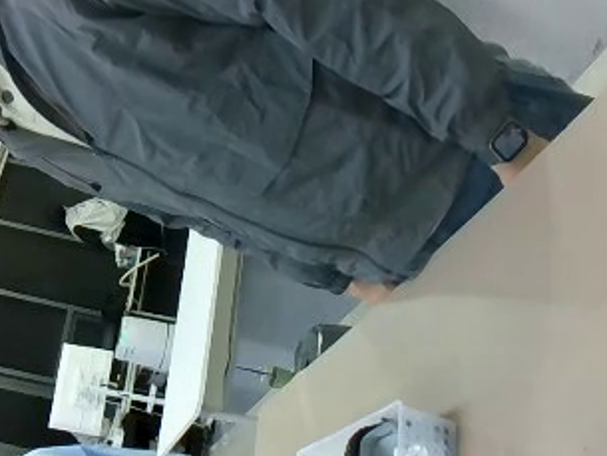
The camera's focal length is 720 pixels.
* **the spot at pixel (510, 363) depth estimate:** 66 cm.
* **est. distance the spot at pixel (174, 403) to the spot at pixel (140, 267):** 410 cm.
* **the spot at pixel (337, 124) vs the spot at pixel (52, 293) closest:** The spot at pixel (337, 124).
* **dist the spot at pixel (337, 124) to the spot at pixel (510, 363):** 31 cm.
